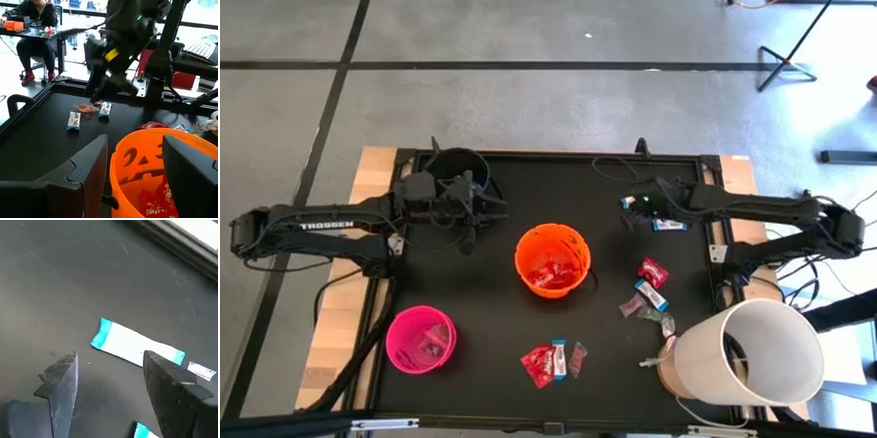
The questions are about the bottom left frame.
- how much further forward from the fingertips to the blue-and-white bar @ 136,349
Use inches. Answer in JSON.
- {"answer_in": 3.6}
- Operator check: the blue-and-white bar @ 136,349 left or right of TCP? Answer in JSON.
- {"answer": "right"}
